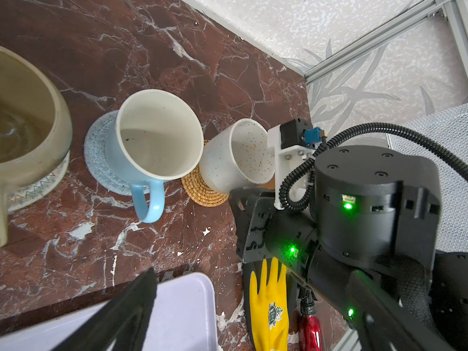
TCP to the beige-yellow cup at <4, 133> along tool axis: 13 cm
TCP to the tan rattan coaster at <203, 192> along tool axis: 22 cm
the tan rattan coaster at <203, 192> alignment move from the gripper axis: 7 cm to the left and 10 cm down
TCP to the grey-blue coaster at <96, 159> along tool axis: 16 cm
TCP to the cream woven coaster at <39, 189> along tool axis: 12 cm
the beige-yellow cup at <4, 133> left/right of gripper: left
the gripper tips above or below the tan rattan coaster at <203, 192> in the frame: below
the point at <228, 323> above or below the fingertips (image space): below
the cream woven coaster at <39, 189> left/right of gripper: left
